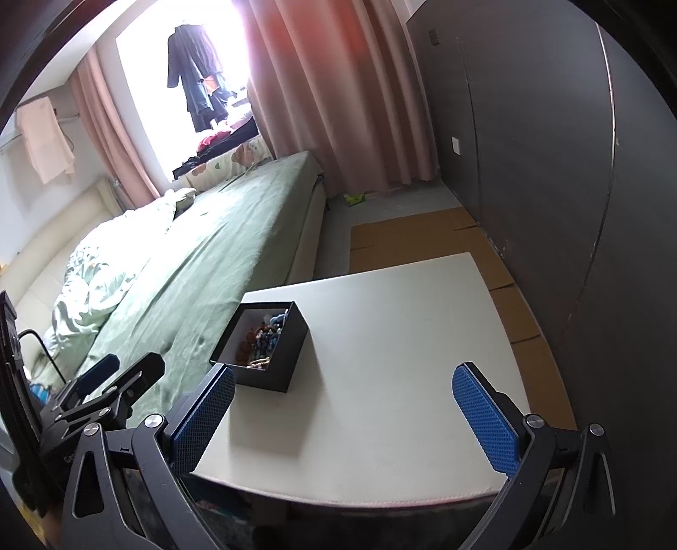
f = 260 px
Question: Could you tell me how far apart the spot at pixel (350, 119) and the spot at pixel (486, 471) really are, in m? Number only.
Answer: 1.636

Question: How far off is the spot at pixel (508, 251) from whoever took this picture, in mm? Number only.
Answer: 861

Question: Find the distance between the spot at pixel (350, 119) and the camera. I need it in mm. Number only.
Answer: 1299

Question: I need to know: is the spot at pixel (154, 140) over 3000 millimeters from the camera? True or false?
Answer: False

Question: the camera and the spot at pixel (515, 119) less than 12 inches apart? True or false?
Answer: False

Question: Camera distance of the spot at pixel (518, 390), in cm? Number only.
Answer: 22.2

